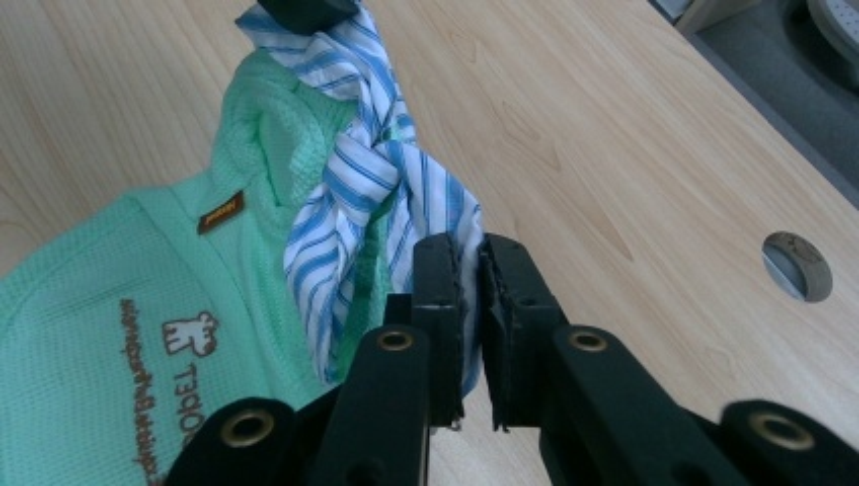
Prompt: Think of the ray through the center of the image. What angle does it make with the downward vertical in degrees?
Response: 26°

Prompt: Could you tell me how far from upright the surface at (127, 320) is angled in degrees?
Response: 88°

